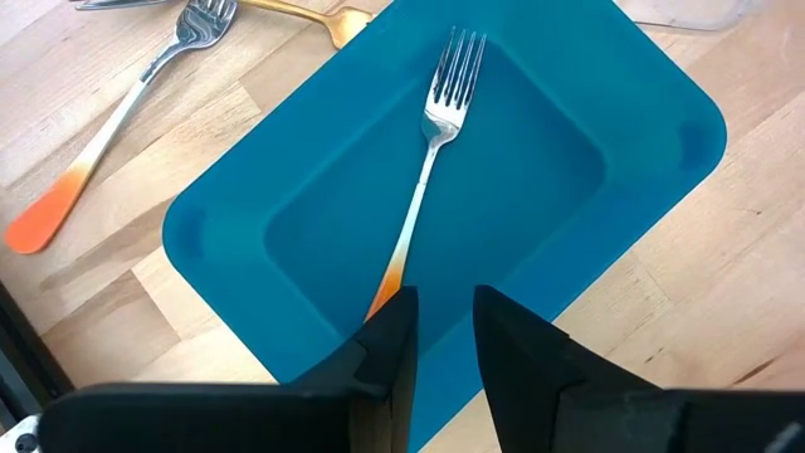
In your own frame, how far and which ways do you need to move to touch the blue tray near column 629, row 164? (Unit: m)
0.099 m right / 0.018 m up / 0.102 m forward
